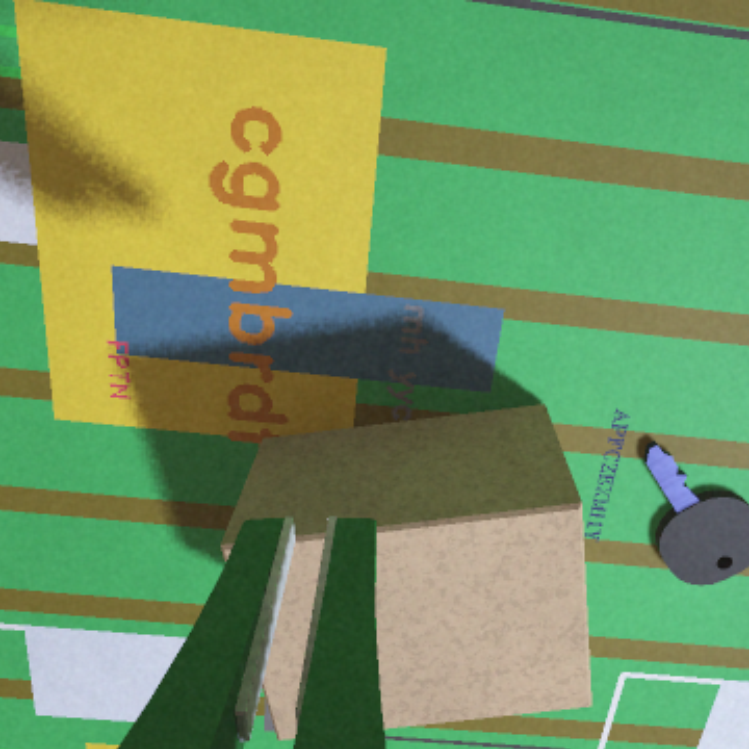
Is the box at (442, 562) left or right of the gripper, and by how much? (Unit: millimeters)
right by 20
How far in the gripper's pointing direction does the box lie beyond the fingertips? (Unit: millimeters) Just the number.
21
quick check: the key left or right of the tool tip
right
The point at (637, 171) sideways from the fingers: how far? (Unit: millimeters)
right by 60
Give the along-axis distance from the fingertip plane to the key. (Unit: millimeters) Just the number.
60
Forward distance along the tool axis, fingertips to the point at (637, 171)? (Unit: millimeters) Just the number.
65
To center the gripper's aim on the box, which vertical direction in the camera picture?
down
